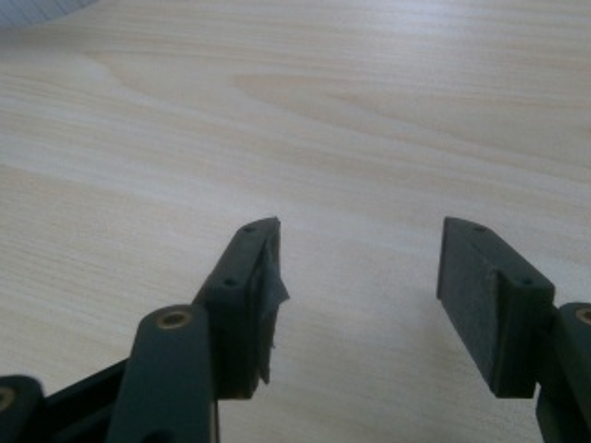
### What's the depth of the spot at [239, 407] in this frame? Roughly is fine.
The camera is 5 in from the spot at [239, 407].

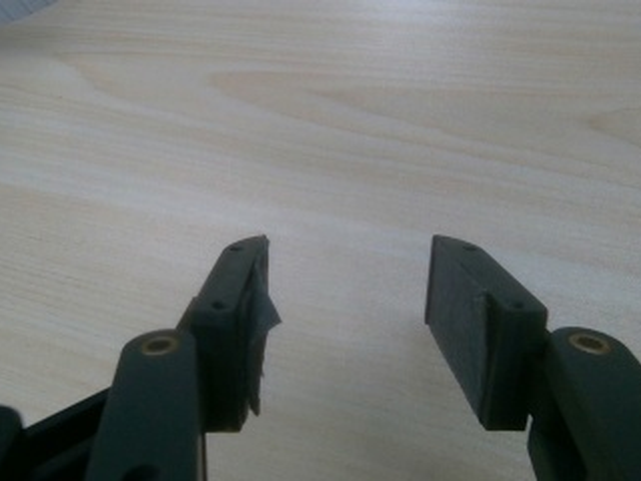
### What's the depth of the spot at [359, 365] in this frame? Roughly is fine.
The camera is 5 in from the spot at [359, 365].

